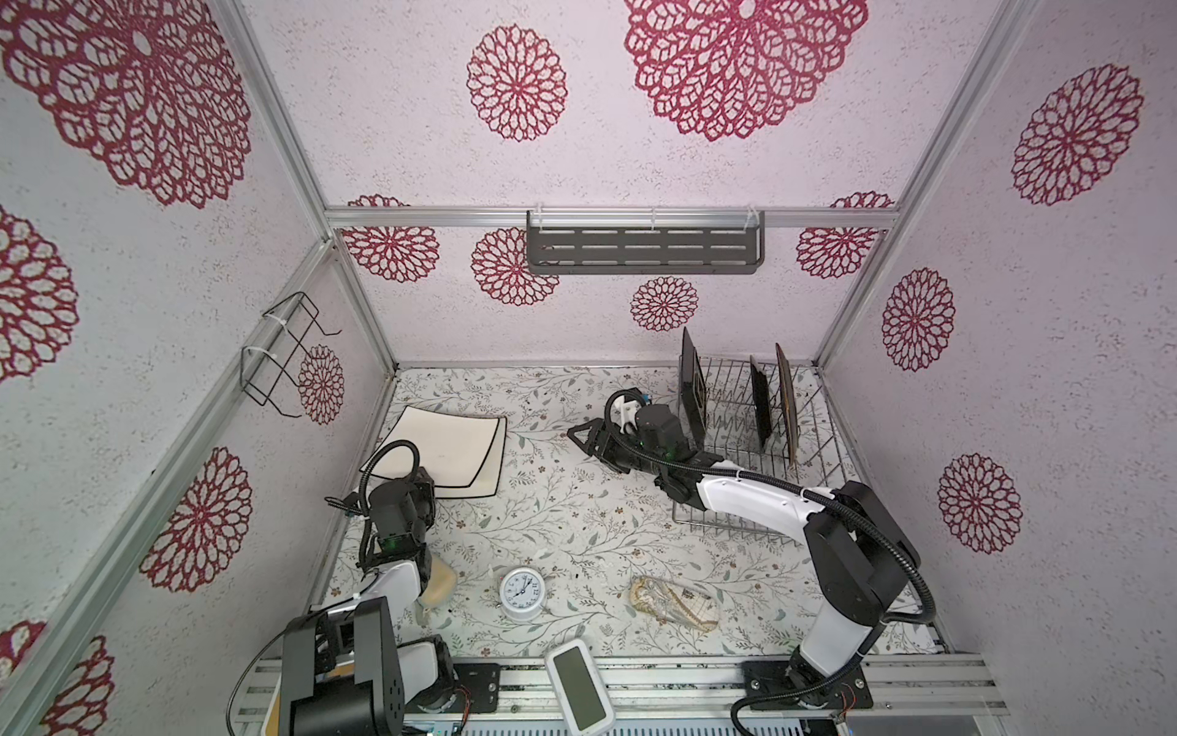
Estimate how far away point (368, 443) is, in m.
1.129
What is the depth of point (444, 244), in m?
1.003
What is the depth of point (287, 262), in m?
0.854
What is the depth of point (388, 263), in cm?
103.5
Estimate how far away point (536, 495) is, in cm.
99.2
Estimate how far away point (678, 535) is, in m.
0.933
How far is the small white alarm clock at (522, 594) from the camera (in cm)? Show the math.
Opposite edges: (504, 576), (539, 611)
Real size: about 8.8 cm
Size in the image = sqrt((539 - 504)^2 + (611 - 576)^2) = 49 px
Focal length: about 460 px
Depth = focal length * real size / size in the image = 460 * 8.8 / 49 = 82.6 cm
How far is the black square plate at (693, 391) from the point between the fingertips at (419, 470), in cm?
56.5
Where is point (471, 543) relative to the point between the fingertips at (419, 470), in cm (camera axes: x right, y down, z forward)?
9.4, 15.1, 3.2
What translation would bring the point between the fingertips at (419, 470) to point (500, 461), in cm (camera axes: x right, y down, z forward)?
13.3, -0.2, 13.5
